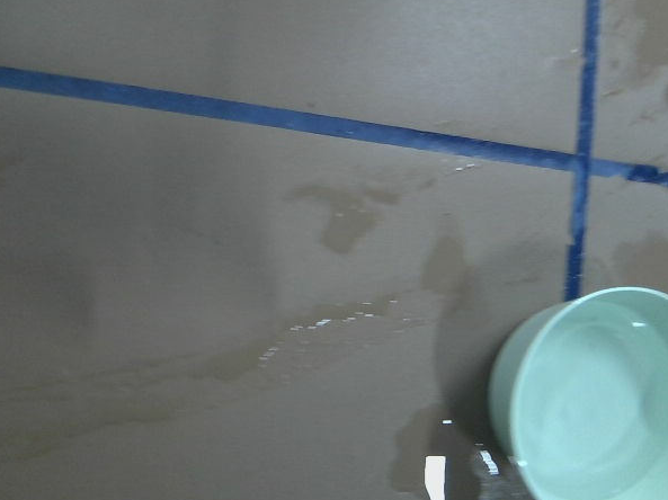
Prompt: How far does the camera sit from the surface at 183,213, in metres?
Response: About 0.26 m

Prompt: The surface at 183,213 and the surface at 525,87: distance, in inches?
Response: About 8 in

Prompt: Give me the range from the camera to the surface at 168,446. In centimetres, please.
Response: About 25 cm

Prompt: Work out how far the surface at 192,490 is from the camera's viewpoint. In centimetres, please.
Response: About 25 cm

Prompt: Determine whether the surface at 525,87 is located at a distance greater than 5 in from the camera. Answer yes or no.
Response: Yes

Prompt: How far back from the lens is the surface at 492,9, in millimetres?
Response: About 295 mm

